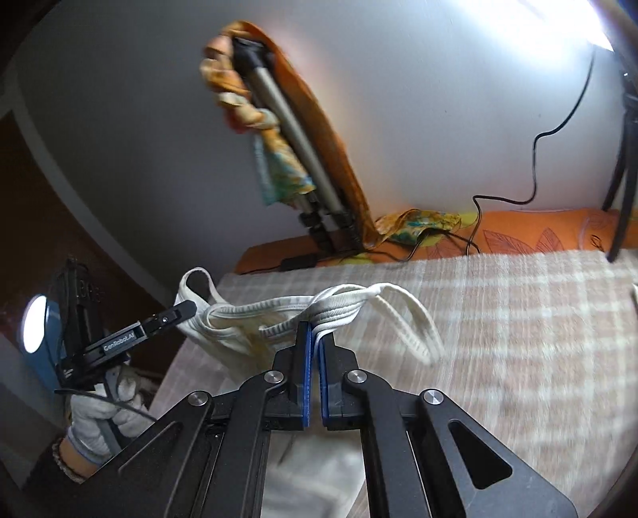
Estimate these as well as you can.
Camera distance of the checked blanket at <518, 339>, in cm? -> 14.3 cm
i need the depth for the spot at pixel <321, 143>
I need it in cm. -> 24.8 cm
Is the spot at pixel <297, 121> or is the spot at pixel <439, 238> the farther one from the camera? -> the spot at pixel <439, 238>
